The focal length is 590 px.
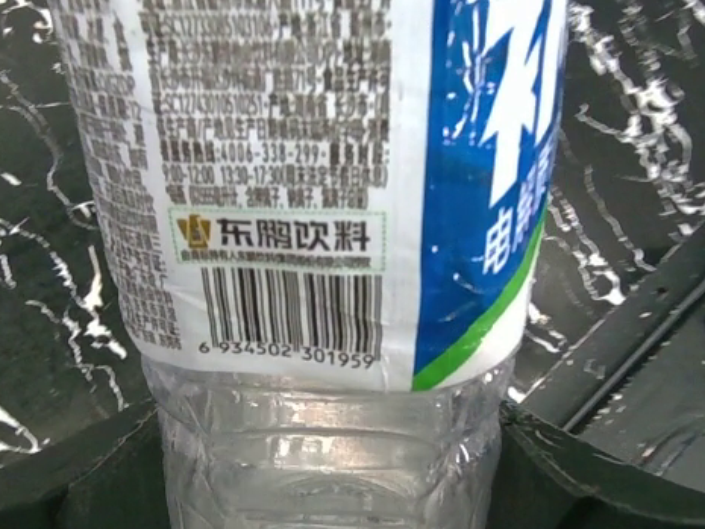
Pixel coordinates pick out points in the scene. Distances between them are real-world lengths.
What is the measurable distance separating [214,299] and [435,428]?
0.125ft

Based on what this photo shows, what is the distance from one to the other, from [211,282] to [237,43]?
2.8cm

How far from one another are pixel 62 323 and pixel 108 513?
10.35 inches

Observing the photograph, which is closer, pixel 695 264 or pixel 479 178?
pixel 479 178

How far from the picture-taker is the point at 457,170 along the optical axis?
0.066 metres

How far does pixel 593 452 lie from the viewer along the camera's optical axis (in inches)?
3.60

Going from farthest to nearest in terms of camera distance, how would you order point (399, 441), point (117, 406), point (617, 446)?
point (617, 446) → point (117, 406) → point (399, 441)

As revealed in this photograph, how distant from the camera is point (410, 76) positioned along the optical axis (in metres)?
0.062

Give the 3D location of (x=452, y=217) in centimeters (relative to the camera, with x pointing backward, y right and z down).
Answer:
(-6.8, 1.1, -0.5)

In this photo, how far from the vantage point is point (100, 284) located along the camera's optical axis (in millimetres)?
326

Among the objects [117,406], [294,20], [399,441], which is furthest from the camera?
[117,406]

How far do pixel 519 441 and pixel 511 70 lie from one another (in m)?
0.061

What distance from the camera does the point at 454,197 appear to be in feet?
0.220

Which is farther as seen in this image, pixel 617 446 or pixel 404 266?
pixel 617 446

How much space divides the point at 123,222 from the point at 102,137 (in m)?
0.010

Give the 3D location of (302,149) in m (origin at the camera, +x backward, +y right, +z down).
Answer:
(-0.066, -0.006, -0.013)

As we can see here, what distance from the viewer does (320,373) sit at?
0.260 ft

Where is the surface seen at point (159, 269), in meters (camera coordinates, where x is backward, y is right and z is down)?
(-0.074, -0.024, 0.001)

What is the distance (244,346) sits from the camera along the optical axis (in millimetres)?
78

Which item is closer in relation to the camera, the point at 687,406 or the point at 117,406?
the point at 117,406

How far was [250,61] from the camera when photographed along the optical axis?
0.062m

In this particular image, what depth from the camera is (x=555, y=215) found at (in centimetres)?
41.7

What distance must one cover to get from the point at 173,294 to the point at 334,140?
0.096 feet
